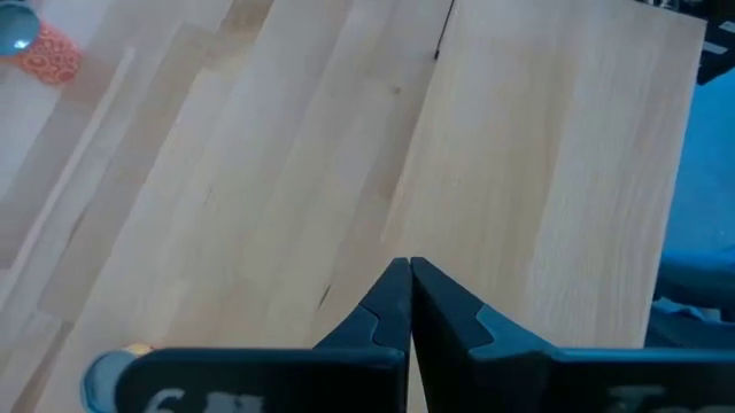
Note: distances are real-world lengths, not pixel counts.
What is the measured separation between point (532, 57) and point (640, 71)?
0.278ft

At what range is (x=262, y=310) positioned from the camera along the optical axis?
1.309 feet

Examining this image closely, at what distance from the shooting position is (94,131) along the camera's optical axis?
1.409 feet

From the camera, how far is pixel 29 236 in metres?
0.41

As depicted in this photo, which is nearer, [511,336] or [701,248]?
[511,336]

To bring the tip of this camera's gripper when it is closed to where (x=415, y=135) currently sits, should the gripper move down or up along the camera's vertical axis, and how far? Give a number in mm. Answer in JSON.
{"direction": "up", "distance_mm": 74}

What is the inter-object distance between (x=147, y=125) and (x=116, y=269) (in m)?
0.17

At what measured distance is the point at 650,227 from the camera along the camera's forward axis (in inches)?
10.48

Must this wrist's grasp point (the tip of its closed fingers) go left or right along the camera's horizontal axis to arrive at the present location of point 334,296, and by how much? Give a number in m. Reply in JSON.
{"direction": "left", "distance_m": 0.049}

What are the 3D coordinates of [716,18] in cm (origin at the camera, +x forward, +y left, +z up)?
(52.0, -48.6, 27.0)

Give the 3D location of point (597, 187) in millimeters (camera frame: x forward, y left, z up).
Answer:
(271, -166, 17)

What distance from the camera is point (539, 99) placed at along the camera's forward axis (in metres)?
0.28

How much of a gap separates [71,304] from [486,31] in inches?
19.43

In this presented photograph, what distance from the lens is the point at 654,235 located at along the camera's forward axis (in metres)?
0.27

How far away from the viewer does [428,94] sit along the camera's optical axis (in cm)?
28.2

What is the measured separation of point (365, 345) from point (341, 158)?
37.8 centimetres

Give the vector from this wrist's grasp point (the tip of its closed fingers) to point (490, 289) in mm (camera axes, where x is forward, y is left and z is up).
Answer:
(148, -73, -36)

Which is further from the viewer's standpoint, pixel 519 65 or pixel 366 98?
pixel 366 98

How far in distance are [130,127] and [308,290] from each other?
0.28 metres

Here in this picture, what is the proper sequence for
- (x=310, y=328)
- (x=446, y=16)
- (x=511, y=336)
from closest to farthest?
(x=511, y=336), (x=310, y=328), (x=446, y=16)

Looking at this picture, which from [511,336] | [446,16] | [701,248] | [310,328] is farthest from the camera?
[701,248]

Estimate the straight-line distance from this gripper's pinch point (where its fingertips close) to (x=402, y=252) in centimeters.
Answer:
15.3

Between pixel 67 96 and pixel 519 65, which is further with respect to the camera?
pixel 67 96

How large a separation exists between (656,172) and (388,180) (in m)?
0.24

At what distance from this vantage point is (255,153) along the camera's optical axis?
42.7cm

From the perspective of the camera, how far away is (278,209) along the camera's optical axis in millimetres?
417

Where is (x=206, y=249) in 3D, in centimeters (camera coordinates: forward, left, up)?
(40.9, 18.2, -4.3)
